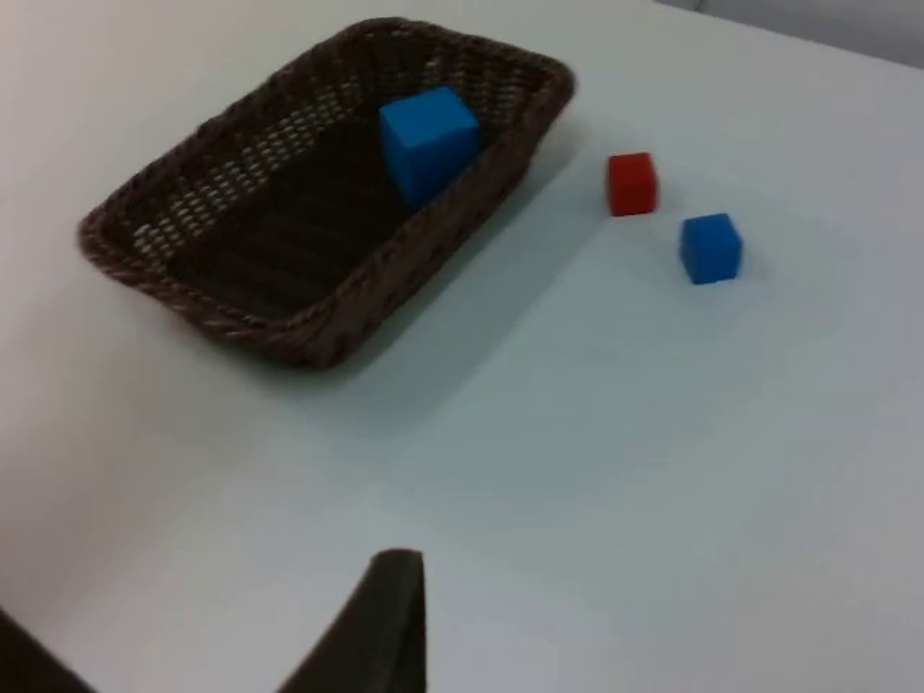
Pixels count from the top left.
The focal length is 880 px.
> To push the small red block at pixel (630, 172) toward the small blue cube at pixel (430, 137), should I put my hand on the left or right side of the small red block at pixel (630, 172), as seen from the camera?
right
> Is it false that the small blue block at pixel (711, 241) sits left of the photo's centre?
yes
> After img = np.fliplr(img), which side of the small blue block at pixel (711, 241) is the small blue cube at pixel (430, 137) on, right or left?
right
